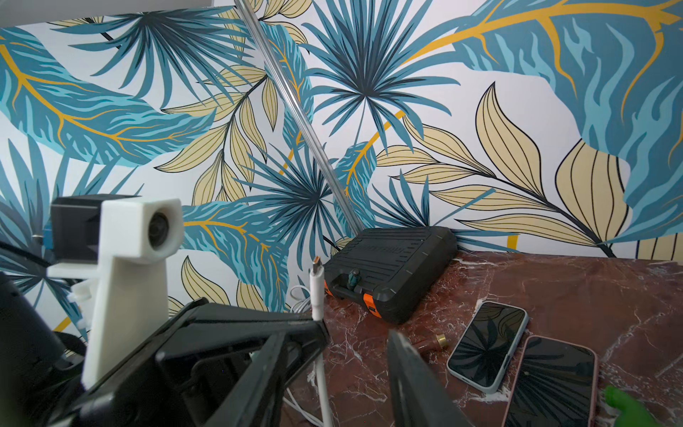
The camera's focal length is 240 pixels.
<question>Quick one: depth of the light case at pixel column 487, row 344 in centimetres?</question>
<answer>38.6cm from the camera.</answer>
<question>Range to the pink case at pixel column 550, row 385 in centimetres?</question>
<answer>30.4cm, roughly.</answer>
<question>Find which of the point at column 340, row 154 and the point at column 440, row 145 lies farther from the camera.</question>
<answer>I'd go with the point at column 340, row 154.</answer>
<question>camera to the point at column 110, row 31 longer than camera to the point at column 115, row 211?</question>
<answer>Yes</answer>
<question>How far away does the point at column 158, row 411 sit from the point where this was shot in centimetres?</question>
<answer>11.2cm from the camera.</answer>
